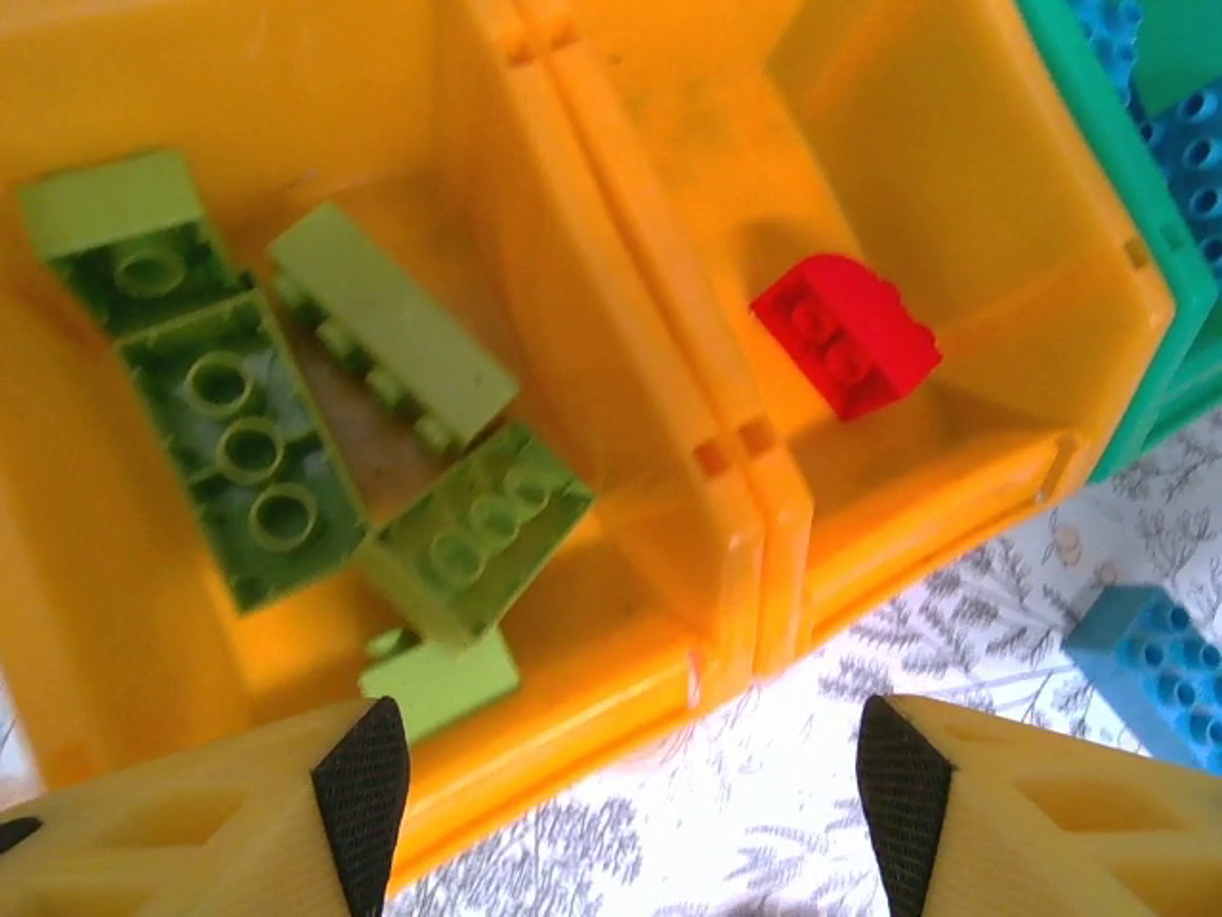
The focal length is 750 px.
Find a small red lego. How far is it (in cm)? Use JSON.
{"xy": [833, 314], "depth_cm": 20.6}
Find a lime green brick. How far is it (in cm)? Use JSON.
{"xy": [379, 323], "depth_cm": 17.2}
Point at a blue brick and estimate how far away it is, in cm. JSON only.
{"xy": [1138, 648], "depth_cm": 22.6}
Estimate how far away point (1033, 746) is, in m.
0.074
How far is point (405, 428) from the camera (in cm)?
20.0
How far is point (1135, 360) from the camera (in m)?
0.182
